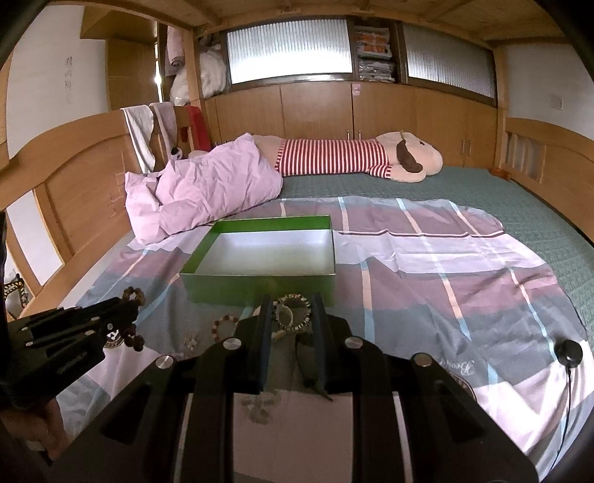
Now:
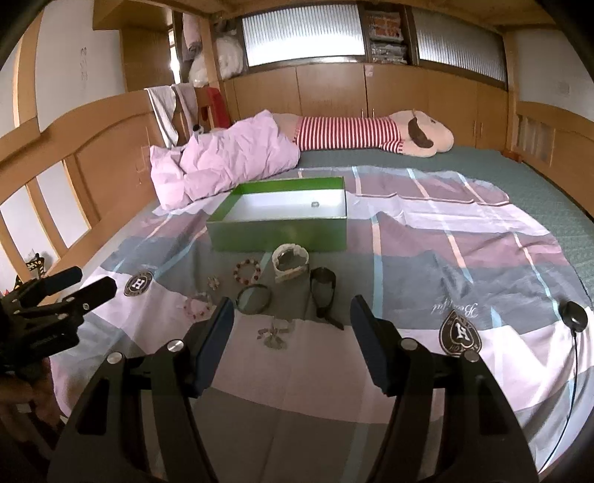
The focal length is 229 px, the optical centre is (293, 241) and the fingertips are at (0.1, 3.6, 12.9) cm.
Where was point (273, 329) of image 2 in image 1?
[256, 401]
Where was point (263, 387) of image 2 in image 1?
[251, 462]
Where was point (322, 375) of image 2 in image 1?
[311, 450]
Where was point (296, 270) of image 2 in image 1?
[279, 332]
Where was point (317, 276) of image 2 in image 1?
[303, 340]
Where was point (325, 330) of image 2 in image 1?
[312, 402]
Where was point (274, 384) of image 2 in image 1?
[261, 461]
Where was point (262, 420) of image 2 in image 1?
out of view
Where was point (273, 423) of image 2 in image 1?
out of view
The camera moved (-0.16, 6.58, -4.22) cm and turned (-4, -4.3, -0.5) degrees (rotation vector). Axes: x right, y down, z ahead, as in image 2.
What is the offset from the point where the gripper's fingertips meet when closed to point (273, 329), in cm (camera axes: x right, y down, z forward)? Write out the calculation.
Same point in image 1: (256, 401)
Lens distortion: too large to triangulate
Estimated depth ~ 30.1 cm
Right of the camera ~ -2.9 cm
Down from the camera ~ 12.2 cm
From the fingertips = (right, down, depth) - fingertips = (-2.9, 12.2, 30.1) - (0.1, 3.6, 12.9) = (-3.0, 8.6, 17.2) cm
Between the fingers? no
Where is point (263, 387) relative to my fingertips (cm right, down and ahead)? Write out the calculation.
Same point in image 1: (251, 462)
Lens distortion: too large to triangulate
Estimated depth ~ 23.2 cm
Right of the camera ~ -3.6 cm
Down from the camera ~ 17.4 cm
From the fingertips = (right, down, depth) - fingertips = (-3.6, 17.4, 23.2) - (0.1, 3.6, 12.9) = (-3.7, 13.8, 10.3) cm
Between the fingers? no
